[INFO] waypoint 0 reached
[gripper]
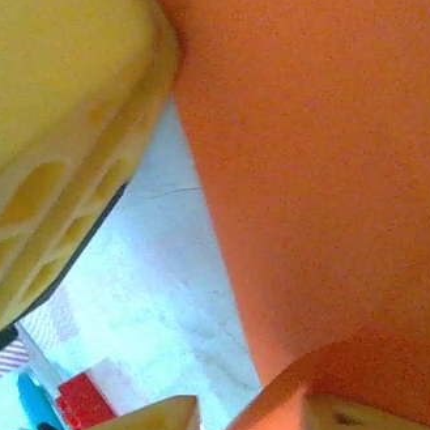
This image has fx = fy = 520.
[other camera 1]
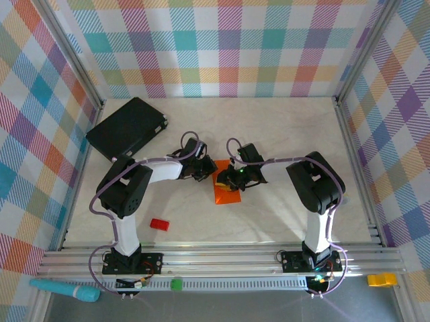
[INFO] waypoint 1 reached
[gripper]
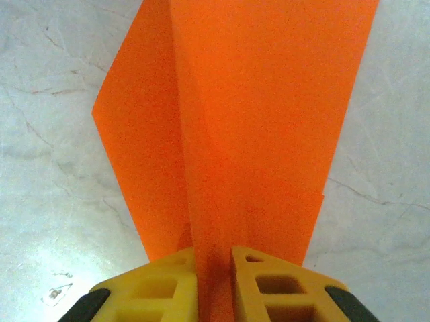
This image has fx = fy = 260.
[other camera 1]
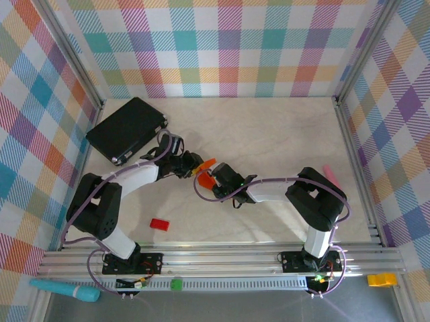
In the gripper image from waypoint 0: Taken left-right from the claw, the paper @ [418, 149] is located 2 cm to the right.
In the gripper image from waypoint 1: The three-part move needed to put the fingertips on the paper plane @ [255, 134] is 1 cm to the right, 4 cm up and 3 cm forward.
